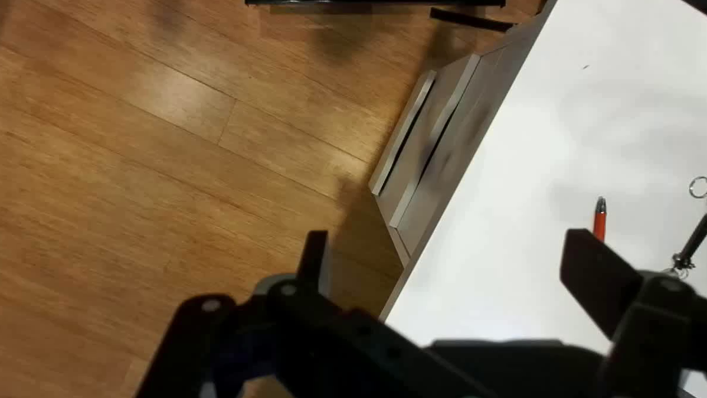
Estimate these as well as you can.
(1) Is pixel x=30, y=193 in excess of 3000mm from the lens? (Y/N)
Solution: N
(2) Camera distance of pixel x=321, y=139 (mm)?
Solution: Approximately 1274mm
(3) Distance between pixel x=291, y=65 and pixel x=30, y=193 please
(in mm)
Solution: Approximately 845mm
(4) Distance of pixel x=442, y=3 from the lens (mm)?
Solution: Approximately 1142mm
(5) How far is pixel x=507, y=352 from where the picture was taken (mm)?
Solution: Approximately 94mm
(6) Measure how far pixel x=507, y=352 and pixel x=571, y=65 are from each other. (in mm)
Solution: Approximately 484mm
